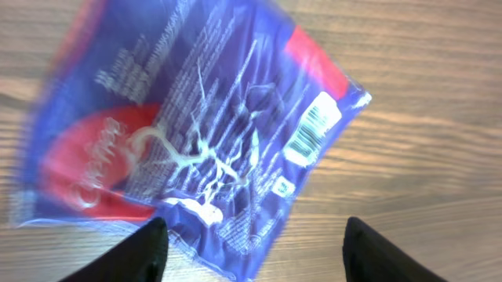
Operator: How long is the white barcode located at (321, 116), as best you can tell?
(A) 2 centimeters (B) 25 centimeters (C) 11 centimeters (D) 5 centimeters
Robot: D
